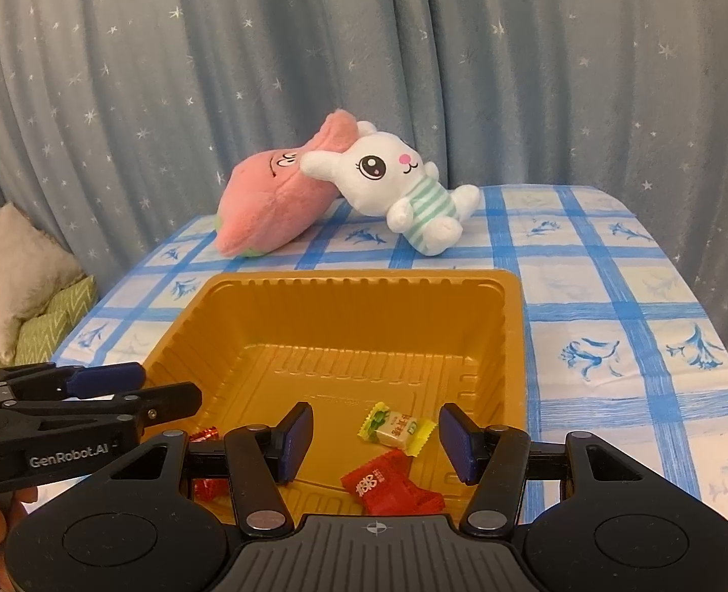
> How far does the camera sit from the spot at pixel (635,61) (centimetres)?
41.5
> depth check: the spot at pixel (192,131) beyond the spot at pixel (312,262)? Answer yes or no.
Yes
> Which is at a greater distance from the camera, the spot at pixel (213,177) or the spot at pixel (302,303)?
spot at pixel (213,177)
